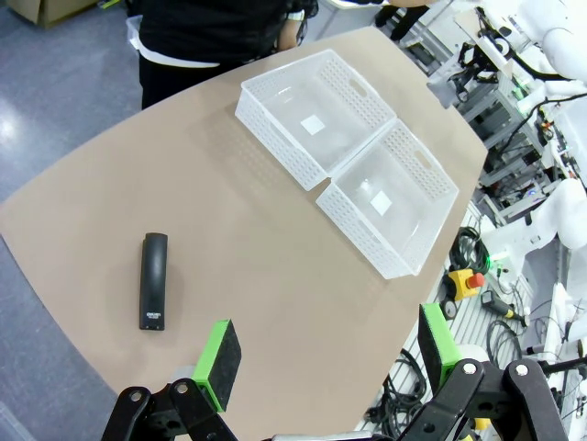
camera-to-point column 320, row 321 distance:
49.4 cm
camera-to-point column 126, row 16 distance:
169.0 cm
point column 438, row 243 observed depth:
69.2 cm
point column 126, row 16 to the stapler at column 153, row 281 dist:
217.6 cm
range delta point column 71, row 98 minus the stapler at column 153, row 281:
101.1 cm
depth of point column 484, row 295:
89.0 cm
point column 88, row 64 depth from viewpoint:
147.4 cm
point column 229, row 278 depth from viewpoint:
45.6 cm
